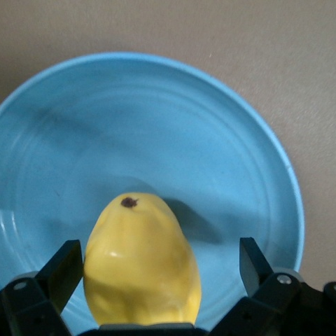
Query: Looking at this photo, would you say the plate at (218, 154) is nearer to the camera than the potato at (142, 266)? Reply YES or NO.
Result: NO
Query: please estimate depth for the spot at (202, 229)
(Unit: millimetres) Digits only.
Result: 164
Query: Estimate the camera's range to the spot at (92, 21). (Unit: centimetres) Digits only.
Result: 16.0
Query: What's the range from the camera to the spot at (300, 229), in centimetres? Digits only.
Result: 13.8
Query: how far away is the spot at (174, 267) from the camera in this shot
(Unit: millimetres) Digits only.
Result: 135
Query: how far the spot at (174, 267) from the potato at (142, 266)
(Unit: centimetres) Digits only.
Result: 1.6
